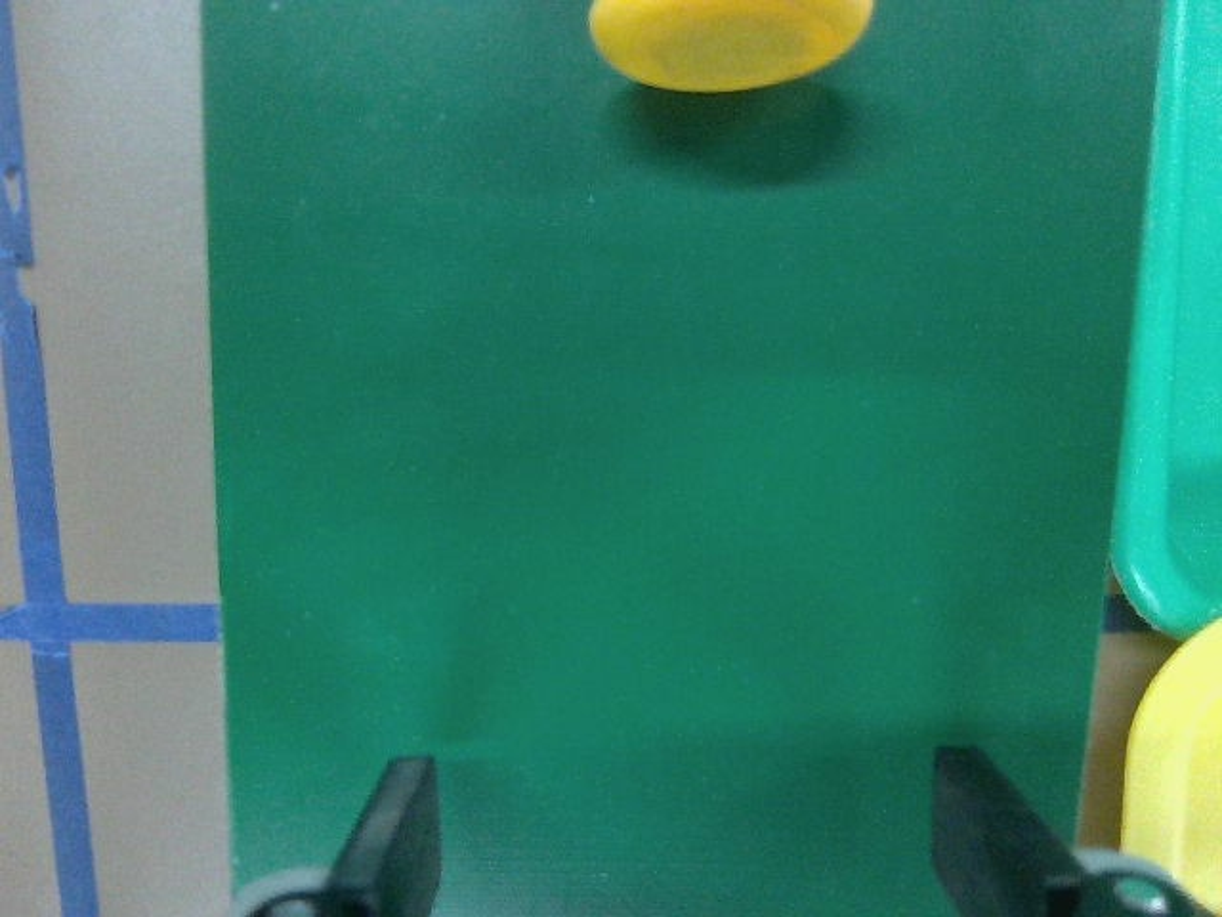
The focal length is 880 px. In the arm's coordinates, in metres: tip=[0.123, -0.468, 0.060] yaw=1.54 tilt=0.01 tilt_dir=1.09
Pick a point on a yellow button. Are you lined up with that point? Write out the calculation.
Yellow button: pixel (690, 46)
Spot straight below the gripper: (681, 784)
Error right in the picture ≈ 0.000 m
Error up in the picture ≈ 0.119 m
Picture right, in the arm's axes = (cos(yaw), sin(yaw)) = (cos(1.54), sin(1.54)) = (0.031, 1.000)
Picture up, in the arm's axes = (-sin(yaw), cos(yaw)) = (-1.000, 0.031)
Move = error right · picture right + error up · picture up = 0.000 · (0.031, 1.000) + 0.119 · (-1.000, 0.031) = (-0.119, 0.004) m
Goal = tip + move = (0.123, -0.468) + (-0.119, 0.004) = (0.004, -0.464) m
Length of the move = √((-0.119)² + 0.004²) = 0.119 m
Lined up (within 0.02 m)? 0.119 ≥ 0.02, so no
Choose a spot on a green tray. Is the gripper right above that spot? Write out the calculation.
Green tray: pixel (1169, 501)
Spot straight below the gripper: (681, 784)
Error right in the picture ≈ 0.125 m
Error up in the picture ≈ 0.041 m
Picture right, in the arm's axes = (cos(yaw), sin(yaw)) = (cos(1.54), sin(1.54)) = (0.031, 1.000)
Picture up, in the arm's axes = (-sin(yaw), cos(yaw)) = (-1.000, 0.031)
Move = error right · picture right + error up · picture up = 0.125 · (0.031, 1.000) + 0.041 · (-1.000, 0.031) = (-0.037, 0.126) m
Goal = tip + move = (0.123, -0.468) + (-0.037, 0.126) = (0.086, -0.342) m
Length of the move = √((-0.037)² + 0.126²) = 0.131 m
Lined up (within 0.02 m)? 0.131 ≥ 0.02, so no
